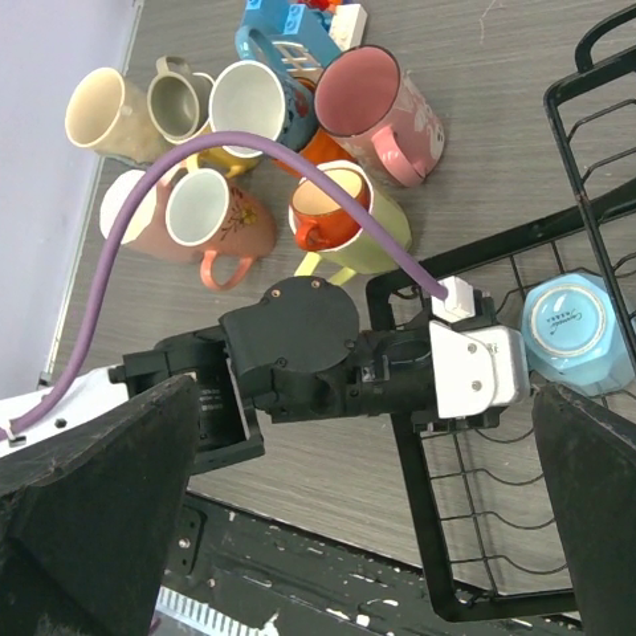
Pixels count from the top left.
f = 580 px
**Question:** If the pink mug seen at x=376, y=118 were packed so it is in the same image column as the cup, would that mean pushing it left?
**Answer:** Yes

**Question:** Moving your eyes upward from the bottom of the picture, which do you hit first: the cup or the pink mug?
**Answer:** The cup

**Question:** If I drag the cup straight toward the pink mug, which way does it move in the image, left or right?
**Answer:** Right

